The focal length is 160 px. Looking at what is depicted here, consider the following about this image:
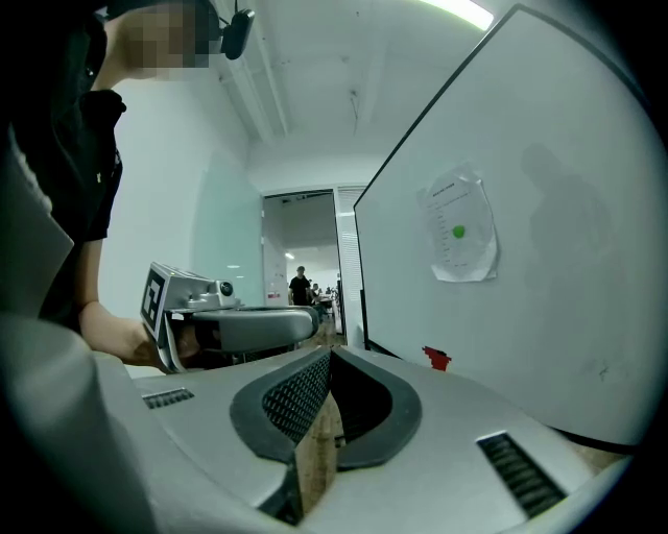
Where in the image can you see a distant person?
[300,284]

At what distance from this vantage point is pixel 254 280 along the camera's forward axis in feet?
5.171

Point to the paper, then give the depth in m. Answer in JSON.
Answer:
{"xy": [459, 228], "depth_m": 0.336}

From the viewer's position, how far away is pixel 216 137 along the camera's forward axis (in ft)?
3.896

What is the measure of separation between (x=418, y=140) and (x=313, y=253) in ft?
8.596

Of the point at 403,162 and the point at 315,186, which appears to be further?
the point at 315,186

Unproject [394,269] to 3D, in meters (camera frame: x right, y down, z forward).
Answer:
(0.251, 0.017, 0.642)

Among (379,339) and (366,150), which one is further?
(366,150)

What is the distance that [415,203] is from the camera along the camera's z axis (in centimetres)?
48.1

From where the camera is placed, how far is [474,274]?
0.304 metres

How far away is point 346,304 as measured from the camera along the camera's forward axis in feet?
5.458

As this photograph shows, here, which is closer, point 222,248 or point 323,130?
point 222,248

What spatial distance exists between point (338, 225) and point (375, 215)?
107.0cm

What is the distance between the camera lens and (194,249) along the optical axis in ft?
2.983

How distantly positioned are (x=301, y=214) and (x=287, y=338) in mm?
2855

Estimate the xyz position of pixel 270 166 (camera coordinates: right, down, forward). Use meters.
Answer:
(-0.887, -1.387, 1.900)

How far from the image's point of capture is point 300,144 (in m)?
1.940

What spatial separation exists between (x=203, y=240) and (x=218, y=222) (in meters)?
0.224

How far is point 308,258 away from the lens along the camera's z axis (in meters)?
2.934
